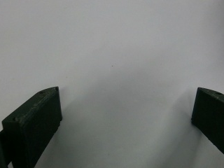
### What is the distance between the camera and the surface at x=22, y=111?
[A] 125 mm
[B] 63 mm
B

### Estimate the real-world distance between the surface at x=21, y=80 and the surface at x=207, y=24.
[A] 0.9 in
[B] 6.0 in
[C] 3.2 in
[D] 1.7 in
B

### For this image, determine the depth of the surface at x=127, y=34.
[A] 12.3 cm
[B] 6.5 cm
A

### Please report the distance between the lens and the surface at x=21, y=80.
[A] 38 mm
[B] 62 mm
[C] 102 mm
C

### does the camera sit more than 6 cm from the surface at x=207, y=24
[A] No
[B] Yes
B

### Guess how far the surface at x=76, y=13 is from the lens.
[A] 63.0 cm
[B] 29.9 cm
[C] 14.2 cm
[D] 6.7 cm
C

